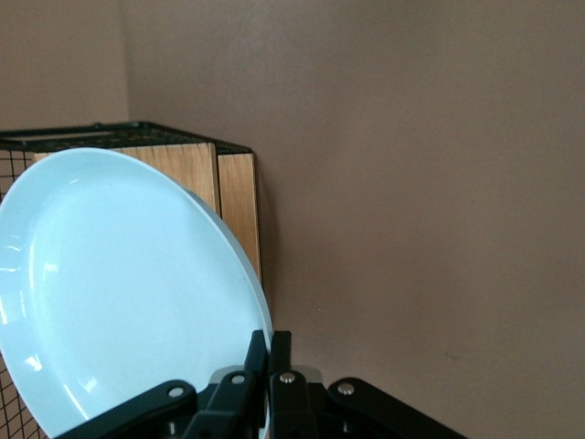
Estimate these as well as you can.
Looking through the camera, the plate at 118,293 is about 19.1cm away.
Looking through the camera, the spot at pixel 462,73 is about 39.2cm away.
Looking through the camera, the spot at pixel 359,63 is about 40.0cm away.
Looking through the camera, the spot at pixel 204,35 is about 41.1cm away.
